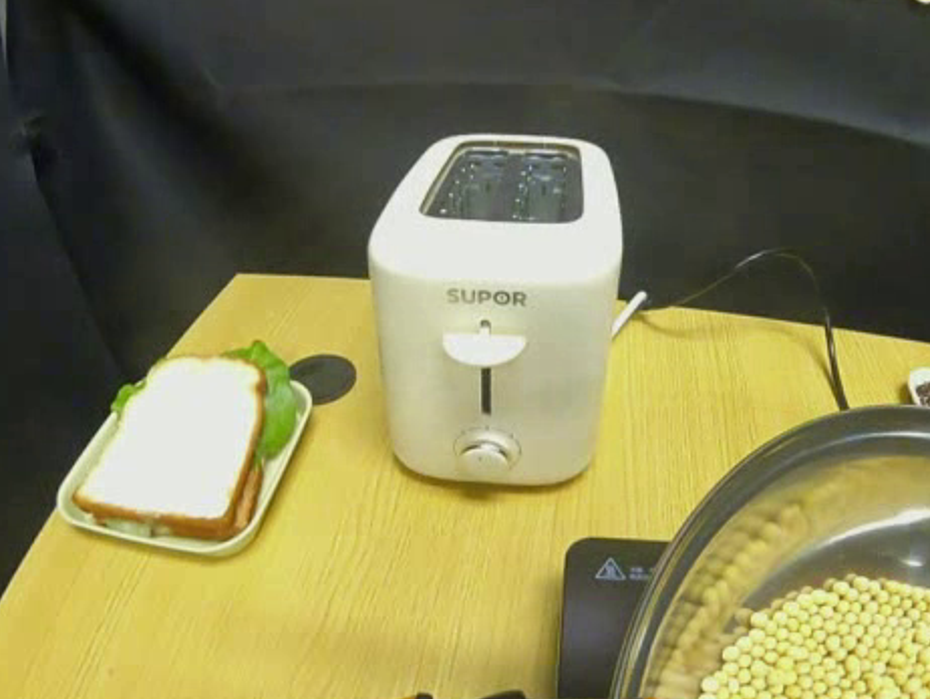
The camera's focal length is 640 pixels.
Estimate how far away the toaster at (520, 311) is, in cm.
28.2
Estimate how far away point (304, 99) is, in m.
0.449
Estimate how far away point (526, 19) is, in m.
0.414
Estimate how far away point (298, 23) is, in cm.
39.5
